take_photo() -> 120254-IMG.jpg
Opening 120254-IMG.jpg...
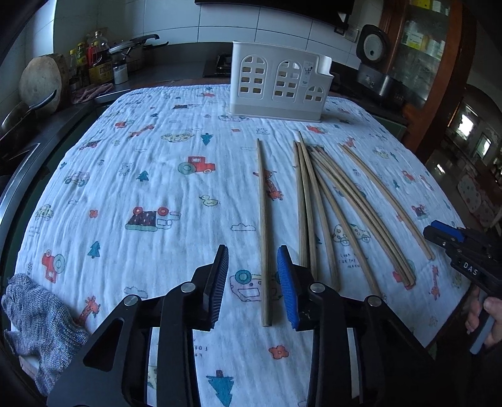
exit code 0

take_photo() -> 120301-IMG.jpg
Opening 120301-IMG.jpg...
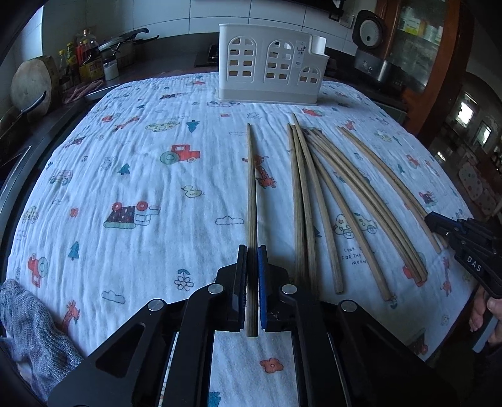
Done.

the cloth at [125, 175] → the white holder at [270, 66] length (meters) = 0.266
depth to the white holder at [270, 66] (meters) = 0.257
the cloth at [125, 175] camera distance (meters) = 0.172
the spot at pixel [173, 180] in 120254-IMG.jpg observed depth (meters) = 0.204
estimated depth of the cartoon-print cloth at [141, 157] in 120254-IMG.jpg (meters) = 0.226
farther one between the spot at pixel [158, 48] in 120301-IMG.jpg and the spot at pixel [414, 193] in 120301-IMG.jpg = spot at pixel [158, 48] in 120301-IMG.jpg
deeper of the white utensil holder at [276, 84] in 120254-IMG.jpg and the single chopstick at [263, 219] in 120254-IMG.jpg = white utensil holder
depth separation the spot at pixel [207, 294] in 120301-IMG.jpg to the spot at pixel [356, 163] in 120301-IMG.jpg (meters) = 0.152
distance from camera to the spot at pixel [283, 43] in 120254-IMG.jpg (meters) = 0.860
